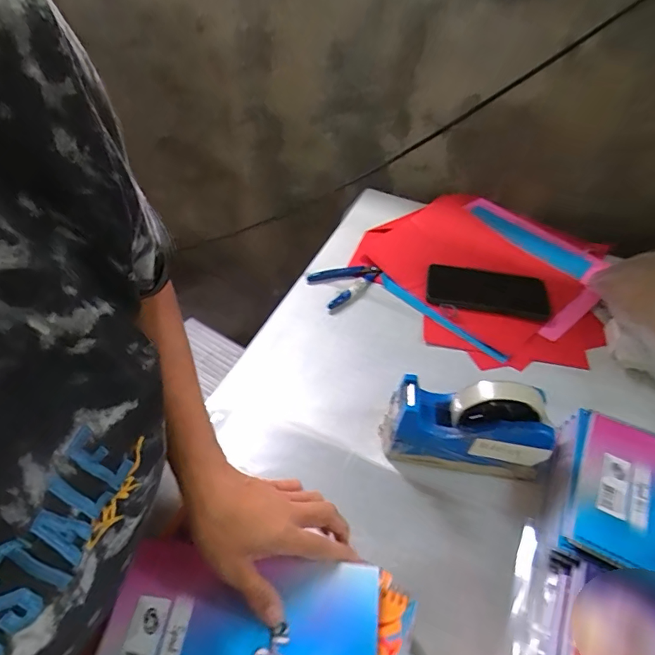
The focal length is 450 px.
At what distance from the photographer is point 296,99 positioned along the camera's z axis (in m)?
0.905

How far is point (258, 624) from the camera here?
0.339 m

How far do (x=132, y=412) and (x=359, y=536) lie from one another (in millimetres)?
277

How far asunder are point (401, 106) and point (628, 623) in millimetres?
770

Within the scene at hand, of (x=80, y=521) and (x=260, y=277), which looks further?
(x=260, y=277)

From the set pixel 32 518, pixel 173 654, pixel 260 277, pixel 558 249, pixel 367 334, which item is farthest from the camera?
pixel 260 277

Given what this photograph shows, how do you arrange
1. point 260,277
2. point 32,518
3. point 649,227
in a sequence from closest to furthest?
point 32,518
point 649,227
point 260,277

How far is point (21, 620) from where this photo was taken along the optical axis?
0.700 feet

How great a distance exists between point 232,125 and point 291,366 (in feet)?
2.307

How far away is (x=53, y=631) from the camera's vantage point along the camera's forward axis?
23.6 centimetres

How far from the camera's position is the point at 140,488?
10.51 inches

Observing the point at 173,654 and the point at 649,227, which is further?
the point at 649,227

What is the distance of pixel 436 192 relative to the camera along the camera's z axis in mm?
892

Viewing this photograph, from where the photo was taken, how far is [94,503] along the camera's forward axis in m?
0.242

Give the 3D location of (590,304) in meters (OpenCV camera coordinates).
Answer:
(0.380, -0.033, 0.655)

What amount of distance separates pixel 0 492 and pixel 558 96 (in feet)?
2.773

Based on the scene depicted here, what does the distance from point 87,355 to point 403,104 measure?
74.3cm

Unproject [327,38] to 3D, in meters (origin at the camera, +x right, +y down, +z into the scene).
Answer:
(0.001, -0.503, 0.791)

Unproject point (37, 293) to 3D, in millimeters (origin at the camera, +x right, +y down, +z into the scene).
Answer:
(-121, -14, 189)

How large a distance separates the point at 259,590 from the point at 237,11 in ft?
3.071

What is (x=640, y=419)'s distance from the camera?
519 mm

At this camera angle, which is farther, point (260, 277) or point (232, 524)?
point (260, 277)

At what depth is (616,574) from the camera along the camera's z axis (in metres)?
0.375
